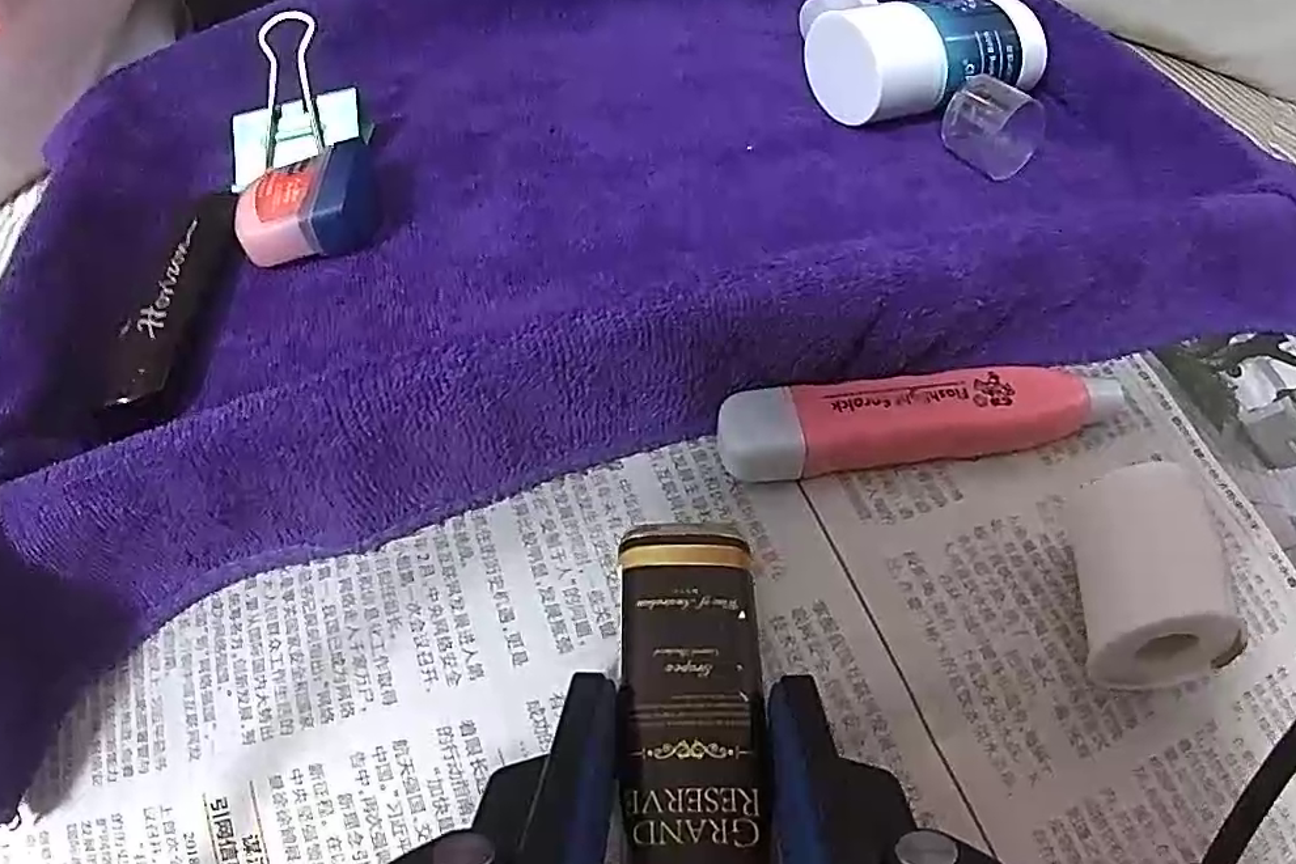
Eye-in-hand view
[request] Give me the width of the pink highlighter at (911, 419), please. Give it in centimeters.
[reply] around 1.7 cm
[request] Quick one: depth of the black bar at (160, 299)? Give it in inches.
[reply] around 6.4 in
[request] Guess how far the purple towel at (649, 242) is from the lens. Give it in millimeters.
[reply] around 184 mm
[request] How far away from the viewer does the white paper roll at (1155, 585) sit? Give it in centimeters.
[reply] around 11.6 cm
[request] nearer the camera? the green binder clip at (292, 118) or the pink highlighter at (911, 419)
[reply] the pink highlighter
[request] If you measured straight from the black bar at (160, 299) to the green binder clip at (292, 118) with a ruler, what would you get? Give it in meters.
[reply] around 0.072 m
